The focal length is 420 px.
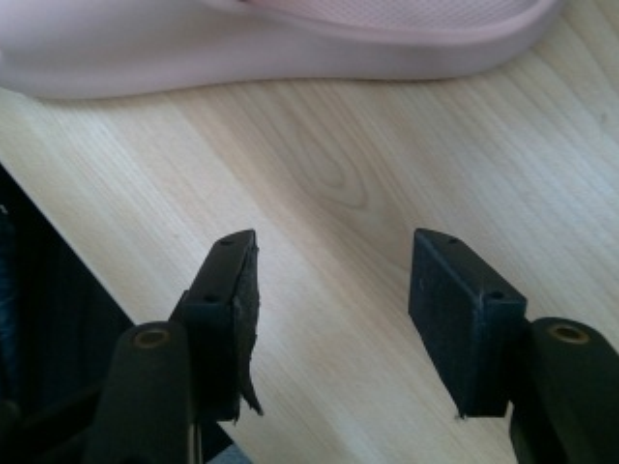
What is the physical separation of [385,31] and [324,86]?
0.123 feet

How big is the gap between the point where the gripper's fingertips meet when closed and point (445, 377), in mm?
41

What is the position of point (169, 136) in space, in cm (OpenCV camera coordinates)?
(-6.4, -4.4, 19.1)

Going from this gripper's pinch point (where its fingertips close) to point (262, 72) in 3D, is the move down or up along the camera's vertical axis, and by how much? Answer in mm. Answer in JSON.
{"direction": "up", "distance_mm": 73}

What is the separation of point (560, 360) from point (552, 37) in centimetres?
16.8

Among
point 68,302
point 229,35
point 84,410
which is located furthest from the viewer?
point 68,302

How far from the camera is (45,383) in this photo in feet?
0.869

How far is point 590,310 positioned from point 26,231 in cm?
32.5

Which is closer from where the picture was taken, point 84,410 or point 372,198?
point 84,410

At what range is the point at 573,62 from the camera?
0.179 metres

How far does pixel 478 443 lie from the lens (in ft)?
0.627

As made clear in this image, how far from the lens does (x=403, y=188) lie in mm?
186

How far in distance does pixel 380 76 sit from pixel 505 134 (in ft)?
0.197

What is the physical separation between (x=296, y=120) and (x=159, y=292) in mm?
102

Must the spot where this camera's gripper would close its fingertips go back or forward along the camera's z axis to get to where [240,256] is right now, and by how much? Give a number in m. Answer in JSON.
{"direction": "back", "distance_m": 0.021}

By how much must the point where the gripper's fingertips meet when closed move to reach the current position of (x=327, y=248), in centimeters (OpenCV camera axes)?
(0.2, 0.1, 7.7)

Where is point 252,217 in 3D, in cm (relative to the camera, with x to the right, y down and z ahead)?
(-2.6, -0.7, 19.1)

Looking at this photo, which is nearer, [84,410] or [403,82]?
[84,410]

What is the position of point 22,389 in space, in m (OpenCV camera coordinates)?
(-0.179, 0.098, 0.256)

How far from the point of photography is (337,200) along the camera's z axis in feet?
0.618

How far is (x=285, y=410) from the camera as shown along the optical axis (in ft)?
0.640

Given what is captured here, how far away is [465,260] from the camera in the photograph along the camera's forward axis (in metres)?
0.086

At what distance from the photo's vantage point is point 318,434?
19.5cm

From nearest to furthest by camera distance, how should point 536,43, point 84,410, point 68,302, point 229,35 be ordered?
point 84,410, point 229,35, point 536,43, point 68,302

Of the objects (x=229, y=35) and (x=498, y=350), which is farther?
(x=229, y=35)

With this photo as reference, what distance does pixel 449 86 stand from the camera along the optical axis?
0.183 m

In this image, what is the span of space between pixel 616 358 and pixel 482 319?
0.019 metres
